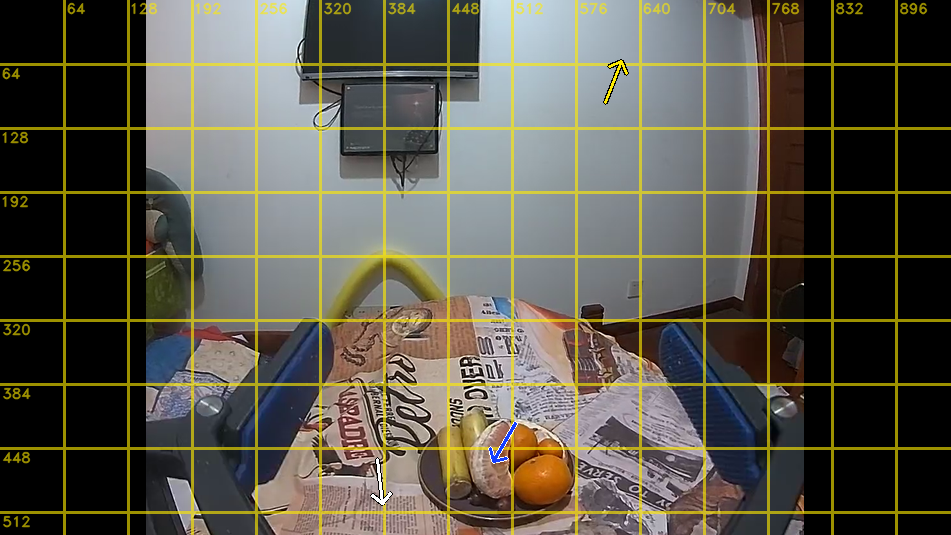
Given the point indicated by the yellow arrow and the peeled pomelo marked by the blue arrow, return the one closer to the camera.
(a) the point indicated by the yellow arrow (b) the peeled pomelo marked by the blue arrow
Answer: b
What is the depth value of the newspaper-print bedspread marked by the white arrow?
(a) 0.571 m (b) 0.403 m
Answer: b
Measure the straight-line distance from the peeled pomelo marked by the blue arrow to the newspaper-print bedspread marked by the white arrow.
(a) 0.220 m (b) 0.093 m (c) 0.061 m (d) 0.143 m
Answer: d
